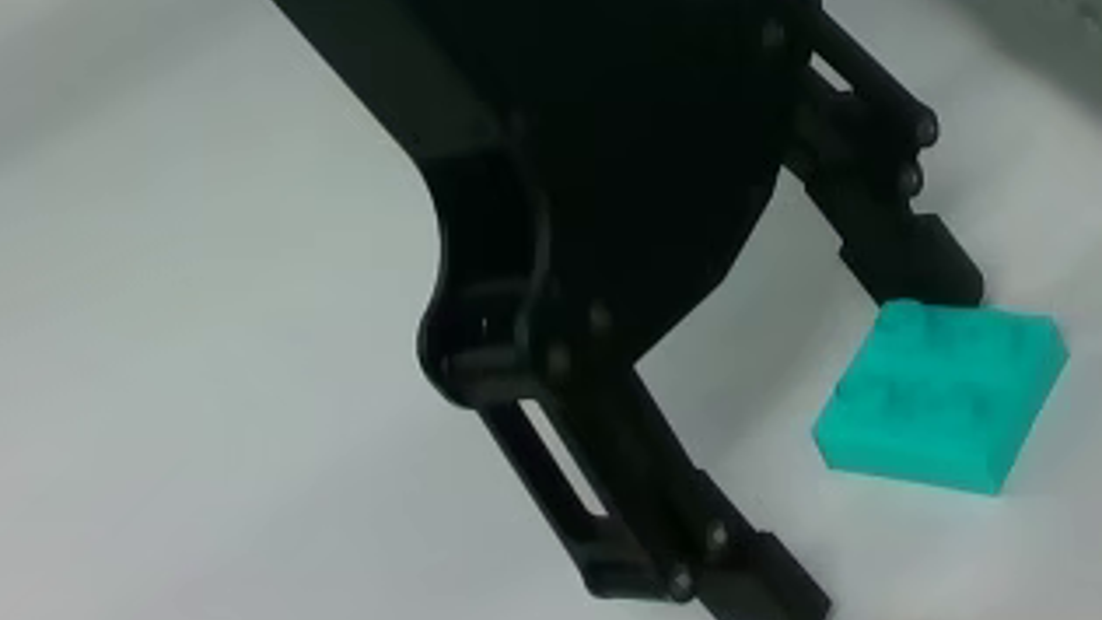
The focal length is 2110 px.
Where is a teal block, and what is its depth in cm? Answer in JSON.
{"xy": [935, 404], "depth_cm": 34.6}
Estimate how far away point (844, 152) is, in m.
0.351
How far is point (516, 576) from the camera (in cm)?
37.5
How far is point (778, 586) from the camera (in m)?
0.326
